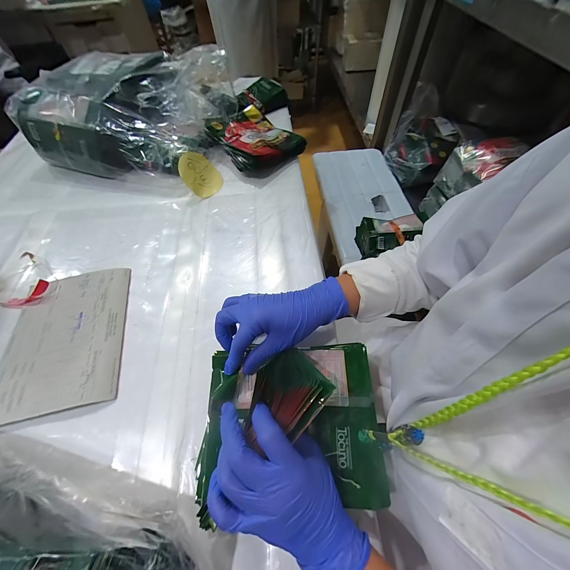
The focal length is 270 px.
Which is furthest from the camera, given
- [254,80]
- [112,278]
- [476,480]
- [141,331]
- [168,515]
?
[254,80]

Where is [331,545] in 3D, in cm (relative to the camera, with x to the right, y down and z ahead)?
(3.7, 21.0, 22.0)

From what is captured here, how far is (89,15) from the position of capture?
1.431 m

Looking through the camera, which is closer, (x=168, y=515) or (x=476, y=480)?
(x=476, y=480)

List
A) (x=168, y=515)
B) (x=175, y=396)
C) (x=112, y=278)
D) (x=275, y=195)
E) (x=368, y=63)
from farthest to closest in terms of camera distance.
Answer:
(x=368, y=63), (x=275, y=195), (x=112, y=278), (x=175, y=396), (x=168, y=515)

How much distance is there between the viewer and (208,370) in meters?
0.359

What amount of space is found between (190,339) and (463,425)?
0.323 metres

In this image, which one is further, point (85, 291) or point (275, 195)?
point (275, 195)

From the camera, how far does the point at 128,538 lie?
0.201m

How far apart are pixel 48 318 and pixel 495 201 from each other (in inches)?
22.22

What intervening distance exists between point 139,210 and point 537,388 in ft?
2.054

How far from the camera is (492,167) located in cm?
62.8

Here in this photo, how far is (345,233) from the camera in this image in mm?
807

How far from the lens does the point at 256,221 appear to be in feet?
1.655

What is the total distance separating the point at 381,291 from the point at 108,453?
1.232 feet

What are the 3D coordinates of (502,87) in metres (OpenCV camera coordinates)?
(0.906, -0.827, 1.109)

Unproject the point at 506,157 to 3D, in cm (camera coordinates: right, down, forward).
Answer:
(51.6, -29.9, 62.5)

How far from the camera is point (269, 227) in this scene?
19.50 inches

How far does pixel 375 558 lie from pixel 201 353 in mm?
274

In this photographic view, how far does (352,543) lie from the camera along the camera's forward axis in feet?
0.737

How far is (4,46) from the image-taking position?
52.70 inches

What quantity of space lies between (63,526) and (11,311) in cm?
36.6

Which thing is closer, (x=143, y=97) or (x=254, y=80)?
(x=143, y=97)
